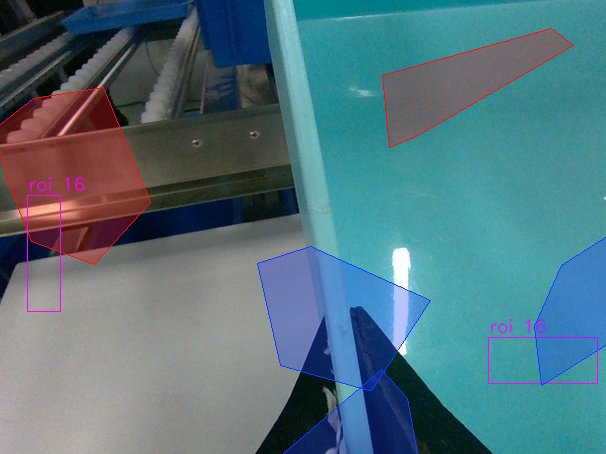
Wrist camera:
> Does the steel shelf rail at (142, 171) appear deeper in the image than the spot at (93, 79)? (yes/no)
no
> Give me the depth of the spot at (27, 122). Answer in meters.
0.497 m
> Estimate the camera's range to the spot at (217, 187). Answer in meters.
0.433 m
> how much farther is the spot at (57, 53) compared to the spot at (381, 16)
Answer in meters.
0.624 m
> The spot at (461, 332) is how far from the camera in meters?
0.167 m
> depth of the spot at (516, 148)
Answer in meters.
0.191 m
